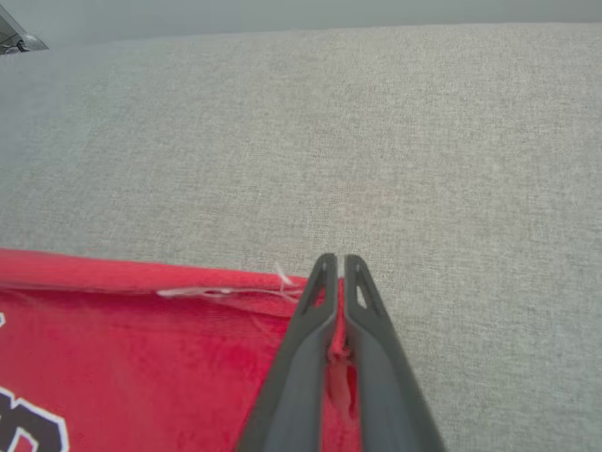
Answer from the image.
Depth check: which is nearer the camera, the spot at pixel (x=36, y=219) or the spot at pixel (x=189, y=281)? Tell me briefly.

That would be the spot at pixel (x=189, y=281).

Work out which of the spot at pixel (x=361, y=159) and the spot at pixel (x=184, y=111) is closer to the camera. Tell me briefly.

It's the spot at pixel (x=361, y=159).

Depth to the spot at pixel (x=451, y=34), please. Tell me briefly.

The spot at pixel (x=451, y=34) sits about 26.5 centimeters away.

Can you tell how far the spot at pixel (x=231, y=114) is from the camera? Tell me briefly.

It's 24.9 centimeters away.

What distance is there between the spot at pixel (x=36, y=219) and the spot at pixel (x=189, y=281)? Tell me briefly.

Just about 14.0 centimeters.

